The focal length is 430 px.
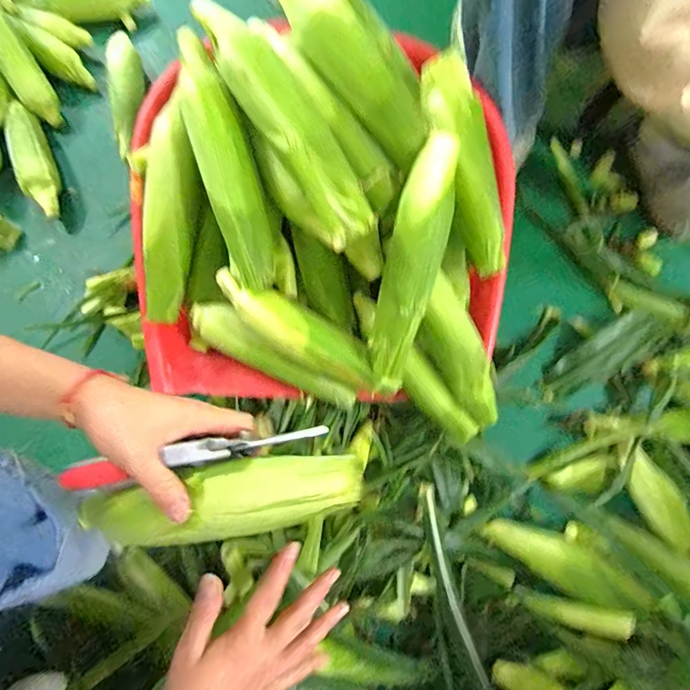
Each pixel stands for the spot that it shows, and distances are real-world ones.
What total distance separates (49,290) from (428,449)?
61.6cm

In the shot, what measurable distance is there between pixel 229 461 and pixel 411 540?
33.2 centimetres

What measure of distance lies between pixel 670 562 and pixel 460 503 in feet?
0.806

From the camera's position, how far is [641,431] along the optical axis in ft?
1.957

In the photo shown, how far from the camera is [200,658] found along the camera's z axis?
1.048 feet

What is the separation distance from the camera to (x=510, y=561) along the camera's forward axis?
561mm

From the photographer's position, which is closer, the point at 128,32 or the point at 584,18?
the point at 584,18

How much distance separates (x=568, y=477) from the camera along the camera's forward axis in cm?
61.2

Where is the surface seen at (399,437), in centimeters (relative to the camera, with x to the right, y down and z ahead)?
(7.2, 12.2, 56.7)

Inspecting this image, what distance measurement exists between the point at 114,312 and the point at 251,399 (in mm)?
253

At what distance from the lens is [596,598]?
1.659 ft

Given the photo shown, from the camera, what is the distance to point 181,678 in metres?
0.313

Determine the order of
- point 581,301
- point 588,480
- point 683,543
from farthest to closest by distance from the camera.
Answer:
point 581,301 > point 588,480 > point 683,543

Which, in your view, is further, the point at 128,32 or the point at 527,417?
the point at 128,32

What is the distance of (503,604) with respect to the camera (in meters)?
0.547

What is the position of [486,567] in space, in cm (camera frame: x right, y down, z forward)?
(18.4, 29.0, 55.9)

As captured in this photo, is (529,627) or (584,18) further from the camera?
(584,18)

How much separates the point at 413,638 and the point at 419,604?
0.040 meters

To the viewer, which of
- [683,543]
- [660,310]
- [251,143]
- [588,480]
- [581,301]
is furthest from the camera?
[581,301]

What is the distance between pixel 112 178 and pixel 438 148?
56.1 cm

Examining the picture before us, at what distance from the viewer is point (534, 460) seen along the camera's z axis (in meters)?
0.613

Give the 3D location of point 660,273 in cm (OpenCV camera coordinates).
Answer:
(51.8, -11.7, 70.4)

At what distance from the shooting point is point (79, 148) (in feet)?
2.412
